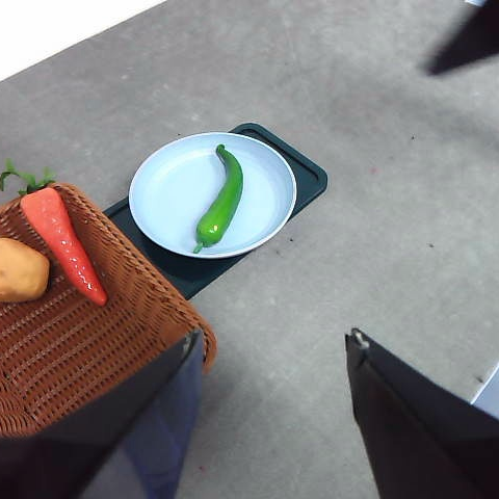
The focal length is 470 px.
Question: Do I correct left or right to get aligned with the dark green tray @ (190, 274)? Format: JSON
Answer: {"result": "left"}

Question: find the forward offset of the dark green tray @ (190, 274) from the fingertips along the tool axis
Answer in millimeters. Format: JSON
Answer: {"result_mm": 380}

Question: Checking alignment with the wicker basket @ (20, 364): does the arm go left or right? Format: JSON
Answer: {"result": "left"}

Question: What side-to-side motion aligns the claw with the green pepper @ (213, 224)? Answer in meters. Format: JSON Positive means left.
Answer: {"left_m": 0.072}

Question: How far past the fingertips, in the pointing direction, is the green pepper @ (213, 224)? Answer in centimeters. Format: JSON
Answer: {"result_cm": 40.7}

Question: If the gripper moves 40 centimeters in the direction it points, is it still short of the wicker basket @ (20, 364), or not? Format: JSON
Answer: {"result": false}

